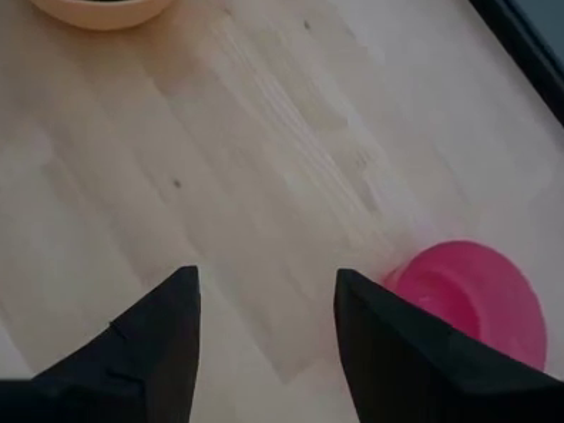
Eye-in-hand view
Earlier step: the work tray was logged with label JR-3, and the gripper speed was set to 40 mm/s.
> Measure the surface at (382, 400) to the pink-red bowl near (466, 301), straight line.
11.9 inches
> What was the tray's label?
The tray's label was JR-3.
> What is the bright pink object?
A round cup or bowl
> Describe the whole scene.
A pale wooden surface is seen from above, with two dark gripper fingers reaching in from the bottom. A bright pink cup or bowl sits at the lower right, partly behind the right finger, and part of an orange container shows at the top left. A dark-edged object cuts across the top right corner.
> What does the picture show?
An open dark gripper is above a light wooden surface with a pink cup or bowl and part of an orange container in view.
